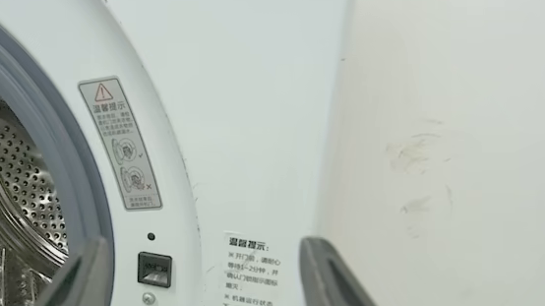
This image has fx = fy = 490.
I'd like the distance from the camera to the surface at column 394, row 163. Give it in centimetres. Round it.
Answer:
Approx. 87 cm
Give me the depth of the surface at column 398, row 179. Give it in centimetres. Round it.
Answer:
Approx. 87 cm
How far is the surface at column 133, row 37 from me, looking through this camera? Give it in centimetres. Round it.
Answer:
Approx. 25 cm
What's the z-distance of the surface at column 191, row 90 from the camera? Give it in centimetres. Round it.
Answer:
Approx. 25 cm
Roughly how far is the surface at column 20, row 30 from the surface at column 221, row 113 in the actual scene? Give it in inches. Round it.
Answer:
Approx. 5 in
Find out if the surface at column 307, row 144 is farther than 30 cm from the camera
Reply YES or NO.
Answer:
NO
